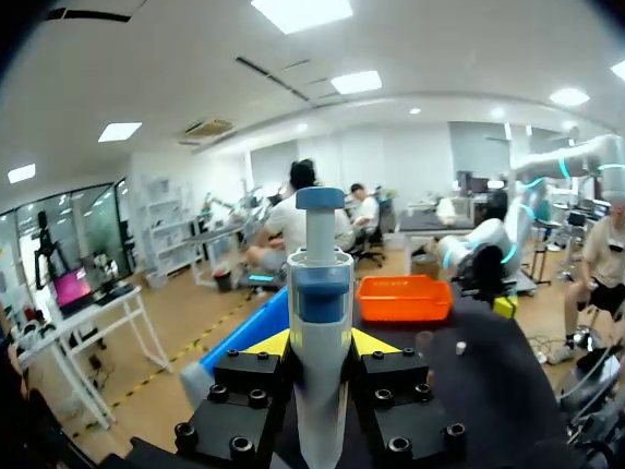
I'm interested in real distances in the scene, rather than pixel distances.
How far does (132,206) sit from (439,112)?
21.049 feet

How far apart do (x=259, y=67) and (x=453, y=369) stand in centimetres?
283.6

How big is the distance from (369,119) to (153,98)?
404.0cm

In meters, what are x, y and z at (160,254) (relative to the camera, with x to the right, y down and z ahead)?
(-2.878, 0.349, 3.708)

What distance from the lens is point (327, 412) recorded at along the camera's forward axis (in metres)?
0.087

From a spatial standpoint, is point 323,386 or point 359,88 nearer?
point 323,386

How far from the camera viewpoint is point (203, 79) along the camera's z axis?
6.351 feet

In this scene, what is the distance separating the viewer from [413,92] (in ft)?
9.923

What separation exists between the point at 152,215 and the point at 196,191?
143.1 centimetres

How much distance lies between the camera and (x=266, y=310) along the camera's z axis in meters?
0.288

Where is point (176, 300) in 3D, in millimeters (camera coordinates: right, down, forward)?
(-1943, 912, 2785)

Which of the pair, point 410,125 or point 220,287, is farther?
point 410,125

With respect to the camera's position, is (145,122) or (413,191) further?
(413,191)

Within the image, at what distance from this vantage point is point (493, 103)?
8.530 feet

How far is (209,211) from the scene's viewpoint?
9.134ft

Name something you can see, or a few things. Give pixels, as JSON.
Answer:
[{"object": "pipette", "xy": [320, 299]}]

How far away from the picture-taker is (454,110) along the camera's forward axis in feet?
11.249

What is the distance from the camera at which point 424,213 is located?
2.520m
